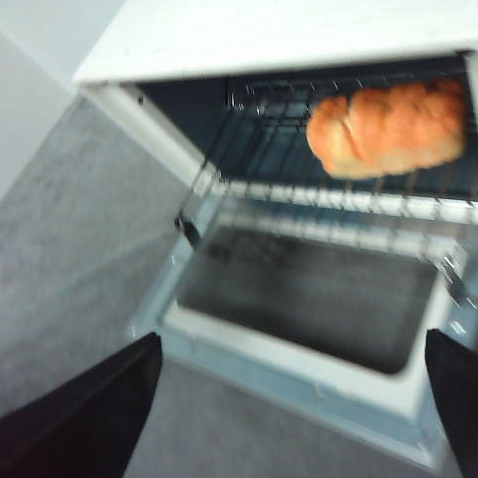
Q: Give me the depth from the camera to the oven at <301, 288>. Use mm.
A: 402
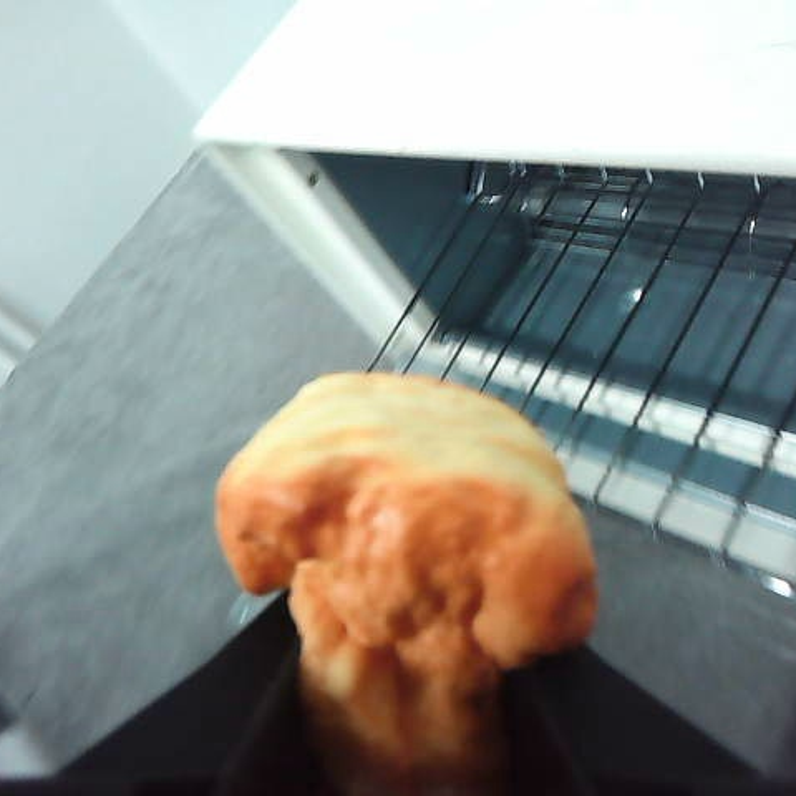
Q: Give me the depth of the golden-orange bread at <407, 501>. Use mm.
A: 77
